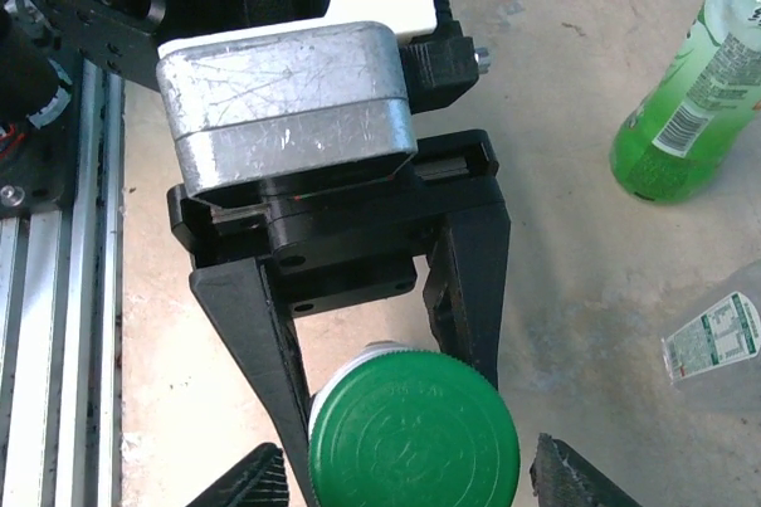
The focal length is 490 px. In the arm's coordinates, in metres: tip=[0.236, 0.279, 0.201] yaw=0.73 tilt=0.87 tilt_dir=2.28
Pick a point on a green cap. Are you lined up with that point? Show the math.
Green cap: pixel (415, 452)
Spot straight below the gripper: (410, 467)
Offset right in the picture ≈ 0.001 m
Offset up in the picture ≈ 0.002 m
Picture right, in the arm's axes = (cos(yaw), sin(yaw)) = (cos(0.73), sin(0.73)) = (0.745, 0.667)
Picture up, in the arm's axes = (-sin(yaw), cos(yaw)) = (-0.667, 0.745)
Move = offset right * picture right + offset up * picture up = 0.001 * (0.745, 0.667) + 0.002 * (-0.667, 0.745) = (-0.001, 0.002) m
Target = tip + move = (0.236, 0.279) + (-0.001, 0.002) = (0.235, 0.281) m
Distance to move = sqrt((-0.001)^2 + 0.002^2) = 0.002 m
Lined up (within 0.02 m)? 0.002 < 0.02, so yes
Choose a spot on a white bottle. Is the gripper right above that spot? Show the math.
White bottle: pixel (733, 352)
Spot straight below the gripper: (410, 467)
Offset right in the picture ≈ 0.157 m
Offset up in the picture ≈ 0.058 m
Picture right, in the arm's axes = (cos(yaw), sin(yaw)) = (cos(0.73), sin(0.73)) = (0.745, 0.667)
Picture up, in the arm's axes = (-sin(yaw), cos(yaw)) = (-0.667, 0.745)
Move = offset right * picture right + offset up * picture up = 0.157 * (0.745, 0.667) + 0.058 * (-0.667, 0.745) = (0.078, 0.148) m
Target = tip + move = (0.236, 0.279) + (0.078, 0.148) = (0.314, 0.427) m
Distance to move = sqrt(0.078^2 + 0.148^2) = 0.167 m
Lined up (within 0.02 m)? 0.167 >= 0.02, so no
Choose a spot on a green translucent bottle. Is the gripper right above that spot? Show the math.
Green translucent bottle: pixel (742, 50)
Spot straight below the gripper: (410, 467)
Offset right in the picture ≈ 0.159 m
Offset up in the picture ≈ 0.189 m
Picture right, in the arm's axes = (cos(yaw), sin(yaw)) = (cos(0.73), sin(0.73)) = (0.745, 0.667)
Picture up, in the arm's axes = (-sin(yaw), cos(yaw)) = (-0.667, 0.745)
Move = offset right * picture right + offset up * picture up = 0.159 * (0.745, 0.667) + 0.189 * (-0.667, 0.745) = (-0.008, 0.247) m
Target = tip + move = (0.236, 0.279) + (-0.008, 0.247) = (0.228, 0.526) m
Distance to move = sqrt((-0.008)^2 + 0.247^2) = 0.247 m
Lined up (within 0.02 m)? 0.247 >= 0.02, so no
